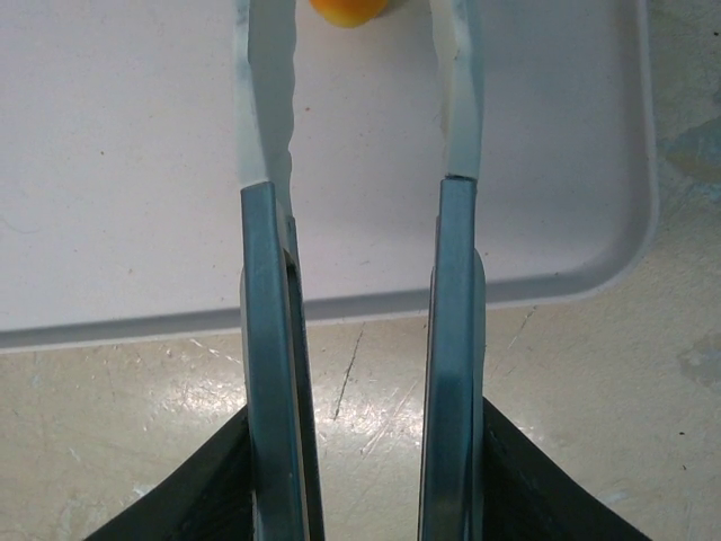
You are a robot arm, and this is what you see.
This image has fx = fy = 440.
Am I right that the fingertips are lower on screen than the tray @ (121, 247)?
yes
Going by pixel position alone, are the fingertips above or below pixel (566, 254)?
below
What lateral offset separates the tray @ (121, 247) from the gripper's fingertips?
11.8 cm to the left
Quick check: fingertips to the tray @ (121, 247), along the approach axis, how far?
11.9 cm
